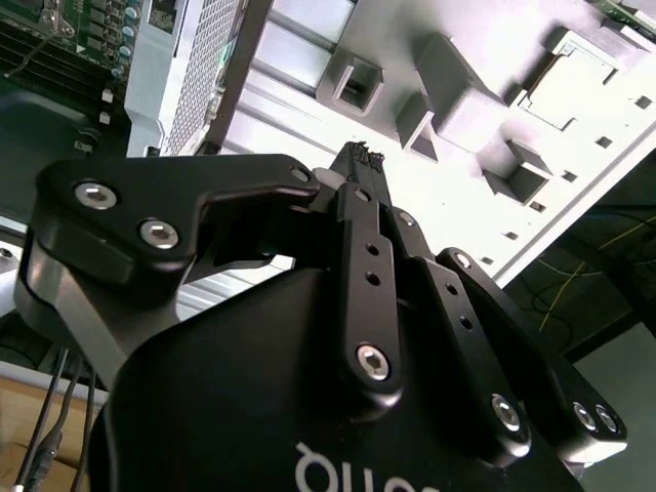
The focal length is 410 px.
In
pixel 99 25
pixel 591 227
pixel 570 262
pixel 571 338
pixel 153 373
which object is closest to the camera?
pixel 153 373

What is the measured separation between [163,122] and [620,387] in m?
1.982

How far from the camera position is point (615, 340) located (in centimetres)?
167.2

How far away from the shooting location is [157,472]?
1.92 inches

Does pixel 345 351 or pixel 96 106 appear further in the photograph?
pixel 96 106

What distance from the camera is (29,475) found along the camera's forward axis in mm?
596

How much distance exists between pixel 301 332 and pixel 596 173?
0.405 meters

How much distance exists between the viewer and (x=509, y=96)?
0.329m

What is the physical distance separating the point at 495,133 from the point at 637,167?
1190 millimetres

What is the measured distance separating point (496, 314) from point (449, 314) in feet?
0.095

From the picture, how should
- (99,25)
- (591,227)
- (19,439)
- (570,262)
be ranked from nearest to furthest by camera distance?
(99,25) < (19,439) < (591,227) < (570,262)

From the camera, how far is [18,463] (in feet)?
3.408

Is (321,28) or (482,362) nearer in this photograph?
(482,362)

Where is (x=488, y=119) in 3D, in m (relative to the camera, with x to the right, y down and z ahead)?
(0.083, -0.064, 0.205)

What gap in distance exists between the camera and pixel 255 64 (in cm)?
33.2

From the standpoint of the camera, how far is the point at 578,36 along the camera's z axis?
11.50 inches

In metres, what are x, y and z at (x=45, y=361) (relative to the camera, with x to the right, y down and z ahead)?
(-1.299, 0.541, 1.861)

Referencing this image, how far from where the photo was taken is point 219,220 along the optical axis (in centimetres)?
9.8

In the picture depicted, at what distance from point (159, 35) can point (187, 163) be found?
103 mm

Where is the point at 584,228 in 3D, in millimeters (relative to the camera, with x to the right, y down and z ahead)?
(883, -56, 1373)

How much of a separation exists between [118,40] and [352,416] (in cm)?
34.4

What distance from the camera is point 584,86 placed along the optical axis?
1.017 feet

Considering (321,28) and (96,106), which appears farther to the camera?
(96,106)
